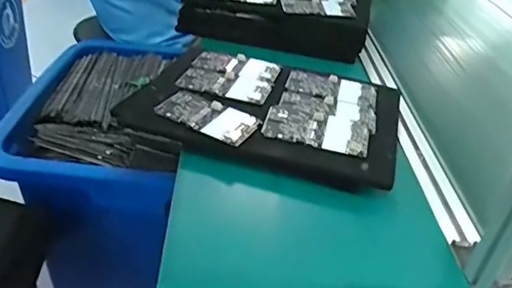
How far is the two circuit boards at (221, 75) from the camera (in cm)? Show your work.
Endpoints: (189, 67), (274, 85)
Real size ≈ 12.7 cm
Size in the image = √((274 − 189)² + (85 − 67)²) = 87 px
Focal length ≈ 470 px
Depth = focal length × real size / size in the image = 470 × 12.7 / 87 = 68.6 cm
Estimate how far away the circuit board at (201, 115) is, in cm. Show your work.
Endpoints: (165, 99), (251, 135)
Real size ≈ 11.9 cm
Size in the image = √((251 − 165)² + (135 − 99)²) = 93 px
Depth = focal length × real size / size in the image = 470 × 11.9 / 93 = 60.1 cm
